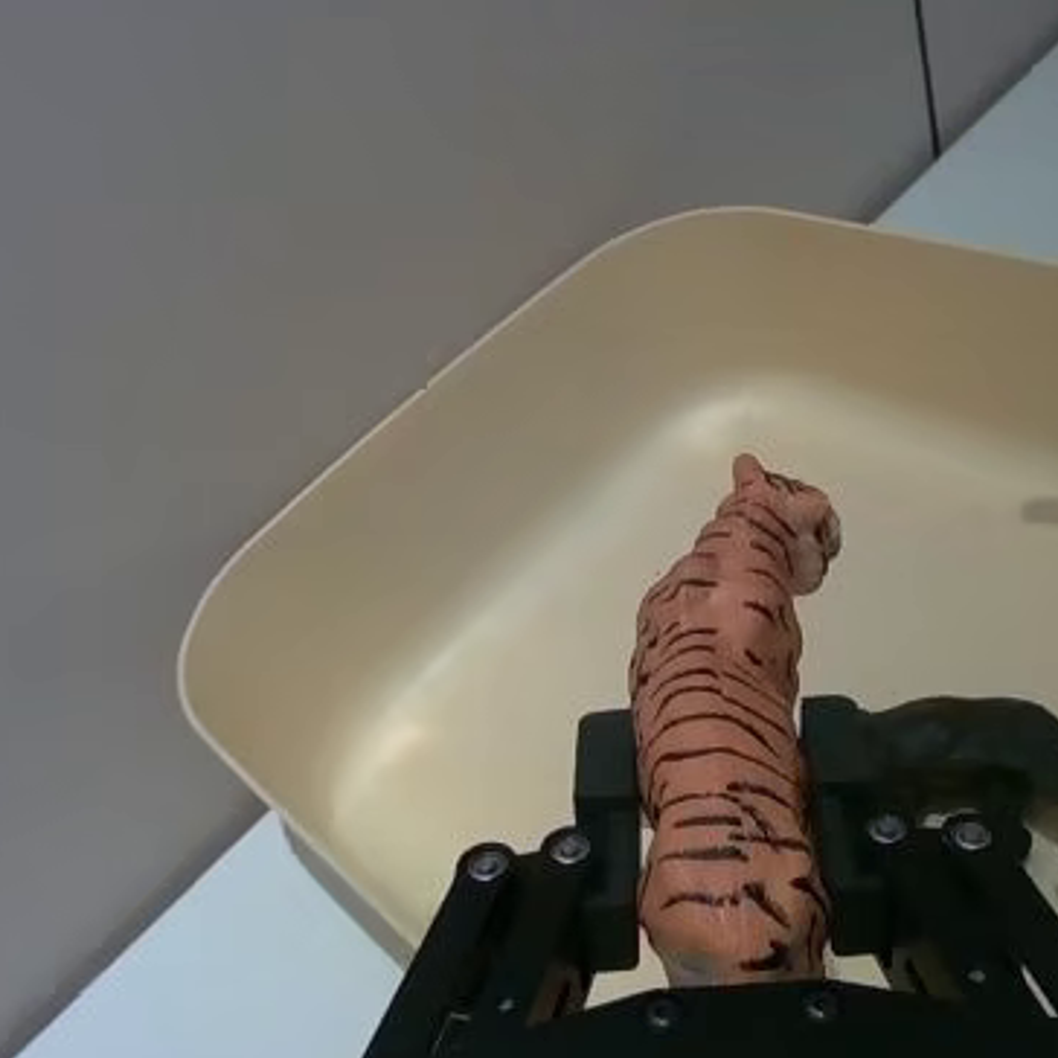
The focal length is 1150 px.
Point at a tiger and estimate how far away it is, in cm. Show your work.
Location: (728, 704)
Edge pixels: (634, 717), (796, 721)
Apparent size = sqrt((796 - 634)^2 + (721 - 717)^2) = 162 px
Actual size ≈ 2.3 cm
Distance = focal length * actual size / apparent size = 1150 * 2.3 / 162 = 16.3 cm
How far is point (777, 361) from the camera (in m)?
0.424
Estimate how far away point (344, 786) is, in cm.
32.4
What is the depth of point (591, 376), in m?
0.382
